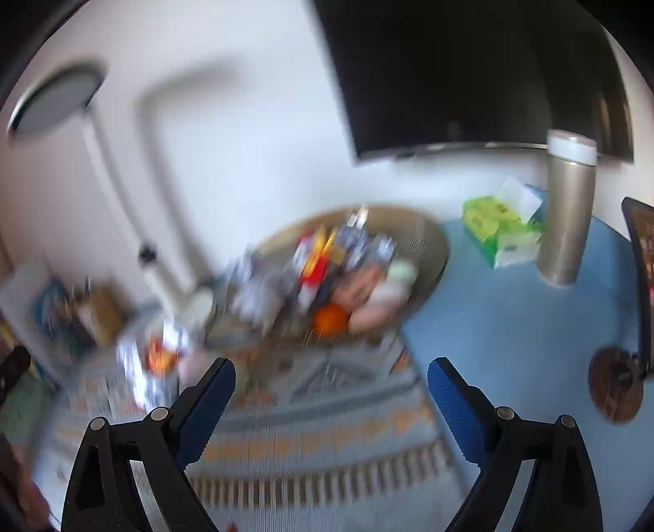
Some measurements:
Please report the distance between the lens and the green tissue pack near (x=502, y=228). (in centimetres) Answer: ~28.8 cm
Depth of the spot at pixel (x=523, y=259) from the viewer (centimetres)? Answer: ~29.5 cm
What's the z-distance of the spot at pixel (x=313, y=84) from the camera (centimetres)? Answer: ~29.4 cm
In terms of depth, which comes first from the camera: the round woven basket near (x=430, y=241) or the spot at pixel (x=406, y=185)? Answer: the round woven basket near (x=430, y=241)
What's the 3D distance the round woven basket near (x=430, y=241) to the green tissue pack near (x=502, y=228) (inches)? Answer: ~4.8 in
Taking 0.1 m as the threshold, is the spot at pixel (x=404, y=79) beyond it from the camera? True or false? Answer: true
